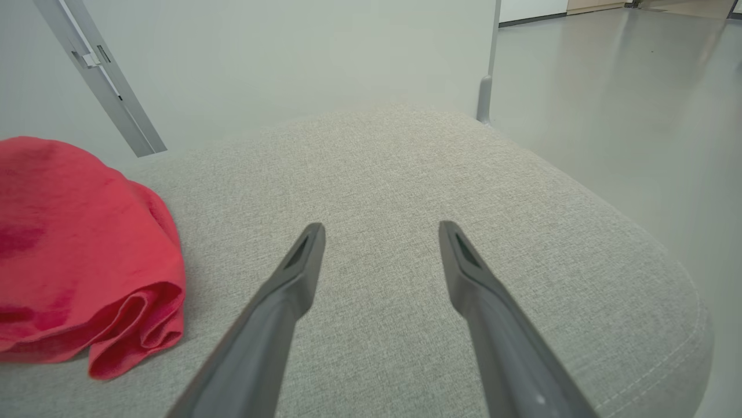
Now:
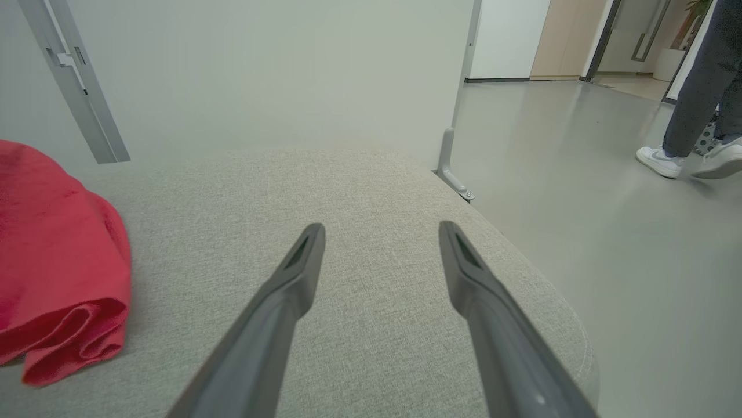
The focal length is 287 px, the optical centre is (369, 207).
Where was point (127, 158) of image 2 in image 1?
[163, 147]
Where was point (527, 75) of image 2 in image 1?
[564, 10]
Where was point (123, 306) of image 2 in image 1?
[178, 290]
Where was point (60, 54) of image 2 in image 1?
[85, 56]
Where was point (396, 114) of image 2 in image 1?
[427, 68]
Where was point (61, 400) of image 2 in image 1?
[129, 392]
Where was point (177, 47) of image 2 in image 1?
[193, 29]
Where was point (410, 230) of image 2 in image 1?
[470, 183]
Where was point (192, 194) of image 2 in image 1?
[231, 173]
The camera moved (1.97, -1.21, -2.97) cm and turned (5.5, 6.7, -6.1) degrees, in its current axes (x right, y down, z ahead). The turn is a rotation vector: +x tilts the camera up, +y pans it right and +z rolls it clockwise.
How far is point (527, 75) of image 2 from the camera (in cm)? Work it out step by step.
In image 1: (564, 10)
Lens distortion: small
With the camera's turn undone = (564, 10) rotated by (-5.5, -6.7, 6.1) degrees = (526, 77)
Disparity in y = 77 - 75 = 2 px, too small to triangulate
Depth ≈ 361.7 cm
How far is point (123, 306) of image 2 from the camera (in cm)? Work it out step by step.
In image 1: (178, 290)
Lens distortion: too large to triangulate
Depth ≈ 19.0 cm
